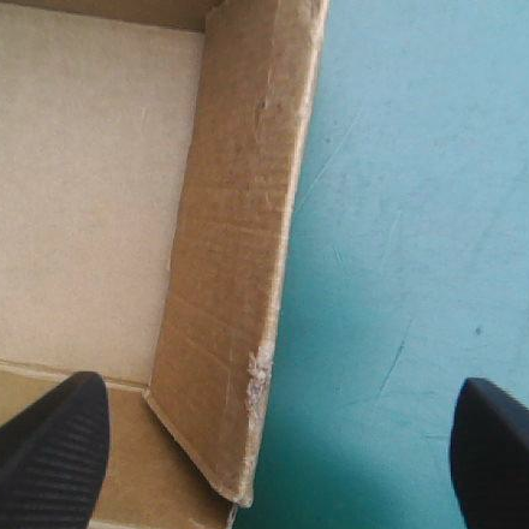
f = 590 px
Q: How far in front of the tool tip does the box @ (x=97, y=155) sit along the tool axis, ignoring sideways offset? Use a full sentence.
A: The box @ (x=97, y=155) lies ahead of the gripper tips, along the gripper axis, by 18.0 centimetres.
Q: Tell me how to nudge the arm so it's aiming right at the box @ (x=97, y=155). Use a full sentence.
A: The gripper is lined up with the box @ (x=97, y=155) once it moves 8.6 centimetres left and 1.9 centimetres up.
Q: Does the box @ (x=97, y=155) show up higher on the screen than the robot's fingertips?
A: Yes.
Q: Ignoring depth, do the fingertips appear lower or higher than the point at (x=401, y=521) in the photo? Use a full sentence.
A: The fingertips are higher in the photo.
